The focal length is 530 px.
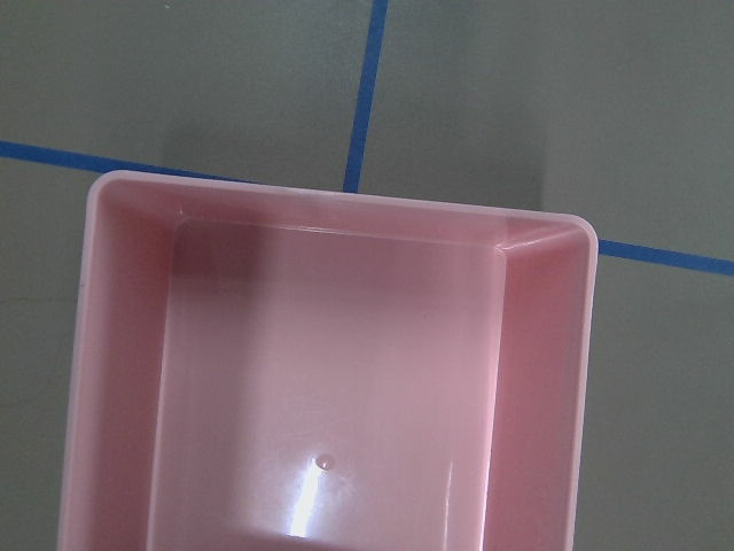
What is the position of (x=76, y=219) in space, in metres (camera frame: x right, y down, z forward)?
(-0.189, -0.035, 0.344)

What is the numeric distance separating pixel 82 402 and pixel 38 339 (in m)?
0.12

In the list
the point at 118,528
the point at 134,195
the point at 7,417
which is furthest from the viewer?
the point at 7,417

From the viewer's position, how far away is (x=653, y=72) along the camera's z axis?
37.0cm

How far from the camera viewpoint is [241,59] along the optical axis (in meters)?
0.35

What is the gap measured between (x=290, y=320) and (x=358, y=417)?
0.258 feet

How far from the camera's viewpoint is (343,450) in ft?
1.16

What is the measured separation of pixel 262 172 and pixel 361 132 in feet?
0.24

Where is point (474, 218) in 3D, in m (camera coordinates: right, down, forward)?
(0.055, -0.029, 0.275)

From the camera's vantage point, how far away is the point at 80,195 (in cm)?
34.4

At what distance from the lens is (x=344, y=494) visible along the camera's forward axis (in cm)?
35.4

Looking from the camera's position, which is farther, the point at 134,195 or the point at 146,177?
the point at 134,195

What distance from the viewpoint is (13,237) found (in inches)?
13.43

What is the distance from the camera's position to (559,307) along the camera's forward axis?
0.29m

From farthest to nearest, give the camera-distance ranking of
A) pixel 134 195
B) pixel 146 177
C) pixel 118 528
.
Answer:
pixel 118 528 → pixel 134 195 → pixel 146 177

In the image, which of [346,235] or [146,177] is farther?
[346,235]

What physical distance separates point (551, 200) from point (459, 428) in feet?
0.55

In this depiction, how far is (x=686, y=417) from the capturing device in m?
0.37

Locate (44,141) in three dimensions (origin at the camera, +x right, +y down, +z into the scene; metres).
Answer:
(-0.210, -0.085, 0.342)

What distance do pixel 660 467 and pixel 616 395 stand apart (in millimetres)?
61

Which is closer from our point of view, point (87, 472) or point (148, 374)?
point (87, 472)

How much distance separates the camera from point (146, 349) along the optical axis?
1.048 ft
